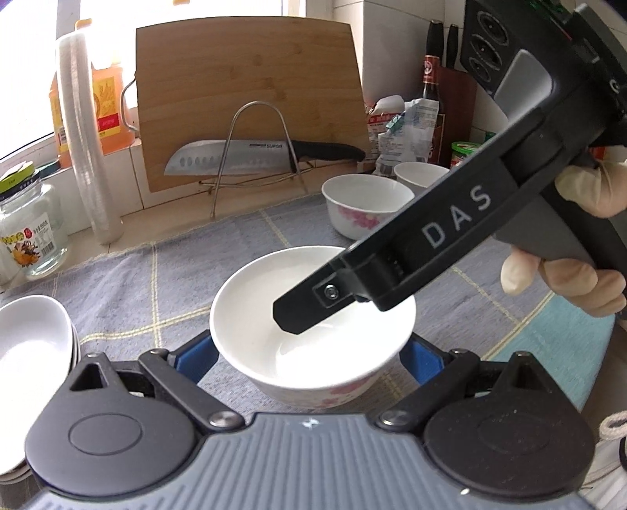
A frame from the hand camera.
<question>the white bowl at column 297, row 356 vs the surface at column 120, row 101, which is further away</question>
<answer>the surface at column 120, row 101</answer>
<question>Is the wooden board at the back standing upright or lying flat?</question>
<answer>The wooden board is standing upright.</answer>
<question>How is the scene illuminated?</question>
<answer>Bright daylight enters through the window at the upper left.</answer>
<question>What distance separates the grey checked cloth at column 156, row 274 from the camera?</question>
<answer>about 11.3 inches</answer>
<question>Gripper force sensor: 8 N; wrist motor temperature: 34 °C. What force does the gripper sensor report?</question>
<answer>8 N.</answer>
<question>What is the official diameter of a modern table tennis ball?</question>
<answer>40 millimetres.</answer>
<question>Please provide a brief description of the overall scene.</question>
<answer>The photo shows a kitchen surface covered with a cloth, on which several bowls are placed, with a gripper in the foreground. Behind them are a wooden board, a knife, a glass jar and assorted bottles and packets near a window. A gloved hand holding a second black device marked "DAS" enters from the right.</answer>
